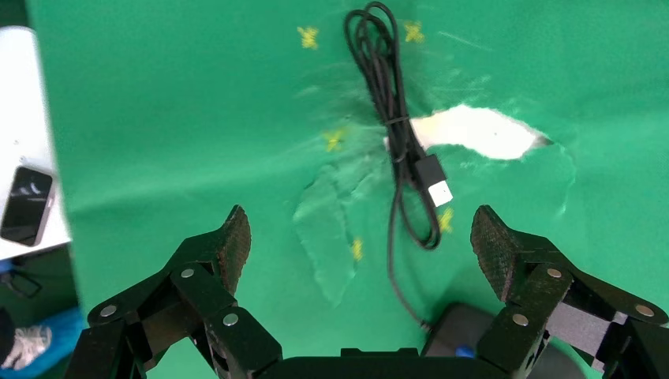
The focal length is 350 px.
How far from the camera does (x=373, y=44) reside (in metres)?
0.23

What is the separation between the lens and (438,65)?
22.8 cm

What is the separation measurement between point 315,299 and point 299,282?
0.02 m

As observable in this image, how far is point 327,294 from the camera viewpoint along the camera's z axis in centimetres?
23.4

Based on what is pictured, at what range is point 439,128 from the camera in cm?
22.9

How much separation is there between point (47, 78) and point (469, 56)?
286 millimetres

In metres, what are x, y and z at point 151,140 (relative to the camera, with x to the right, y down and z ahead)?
(-0.127, -0.036, 0.233)

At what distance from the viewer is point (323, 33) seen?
9.16 inches

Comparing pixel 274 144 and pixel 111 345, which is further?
pixel 274 144

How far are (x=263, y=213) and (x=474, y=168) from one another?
14.5 cm

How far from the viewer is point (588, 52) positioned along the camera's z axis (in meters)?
0.23

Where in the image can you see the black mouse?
[473, 340]

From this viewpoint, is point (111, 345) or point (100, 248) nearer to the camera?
point (111, 345)

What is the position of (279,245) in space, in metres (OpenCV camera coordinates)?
(-0.039, 0.036, 0.234)

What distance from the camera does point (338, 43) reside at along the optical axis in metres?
0.23

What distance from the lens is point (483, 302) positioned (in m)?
0.23

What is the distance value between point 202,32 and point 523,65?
0.22 meters
